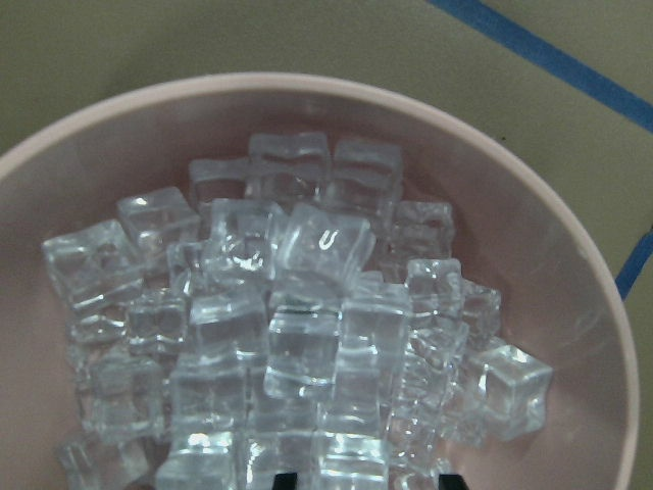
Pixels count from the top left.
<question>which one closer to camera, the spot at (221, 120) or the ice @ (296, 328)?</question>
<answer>spot at (221, 120)</answer>
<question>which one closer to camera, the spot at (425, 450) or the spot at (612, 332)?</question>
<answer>spot at (612, 332)</answer>
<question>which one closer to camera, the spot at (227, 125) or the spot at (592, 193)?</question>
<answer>spot at (227, 125)</answer>
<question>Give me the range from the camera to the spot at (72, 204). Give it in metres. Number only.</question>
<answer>0.138</answer>
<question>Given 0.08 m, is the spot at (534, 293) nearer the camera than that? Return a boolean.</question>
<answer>False</answer>
